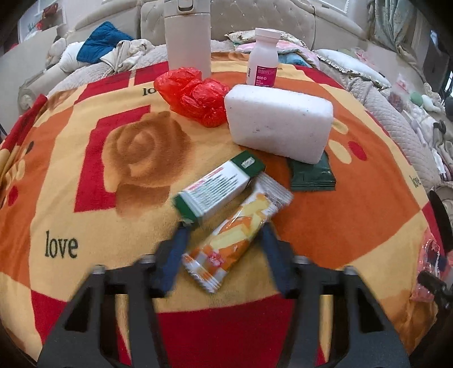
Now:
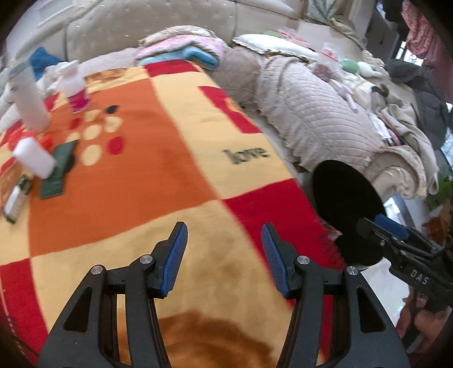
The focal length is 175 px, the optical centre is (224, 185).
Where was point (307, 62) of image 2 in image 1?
[380, 88]
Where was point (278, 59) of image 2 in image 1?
[359, 81]
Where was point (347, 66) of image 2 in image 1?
[414, 99]
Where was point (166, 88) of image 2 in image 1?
[345, 102]
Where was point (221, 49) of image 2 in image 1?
[318, 63]
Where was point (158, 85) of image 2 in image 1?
[333, 95]
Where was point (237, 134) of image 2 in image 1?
[407, 164]
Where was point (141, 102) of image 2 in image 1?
[340, 110]
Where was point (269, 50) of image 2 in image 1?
[351, 71]
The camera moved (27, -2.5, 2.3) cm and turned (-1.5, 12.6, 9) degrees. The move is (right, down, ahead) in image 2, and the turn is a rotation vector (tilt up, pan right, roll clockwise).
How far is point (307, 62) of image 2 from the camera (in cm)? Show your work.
Same point in image 1: (380, 88)
Lens distortion: too large to triangulate
Estimated depth ≈ 101.5 cm
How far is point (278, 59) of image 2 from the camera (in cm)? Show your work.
Same point in image 1: (359, 81)
Lens distortion: too large to triangulate
Estimated depth ≈ 89.0 cm
